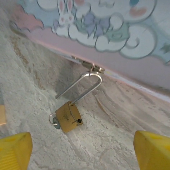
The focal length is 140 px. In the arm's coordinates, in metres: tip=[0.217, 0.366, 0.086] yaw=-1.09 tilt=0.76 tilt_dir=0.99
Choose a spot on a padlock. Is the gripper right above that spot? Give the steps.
Padlock: pixel (69, 121)
Where the gripper would land: (108, 129)
Offset right in the picture ~ -0.039 m
Offset up in the picture ~ 0.009 m
Picture right, in the arm's axes = (cos(yaw), sin(yaw)) = (cos(-1.09), sin(-1.09)) = (0.462, -0.887)
Picture up, in the arm's axes = (-sin(yaw), cos(yaw)) = (0.887, 0.462)
Move = offset right * picture right + offset up * picture up = -0.039 * (0.462, -0.887) + 0.009 * (0.887, 0.462) = (-0.010, 0.039) m
Goal = tip + move = (0.217, 0.366) + (-0.010, 0.039) = (0.207, 0.405) m
Length of the move = sqrt((-0.010)**2 + 0.039**2) = 0.040 m
Lined up (within 0.02 m)? 0.040 >= 0.02, so no
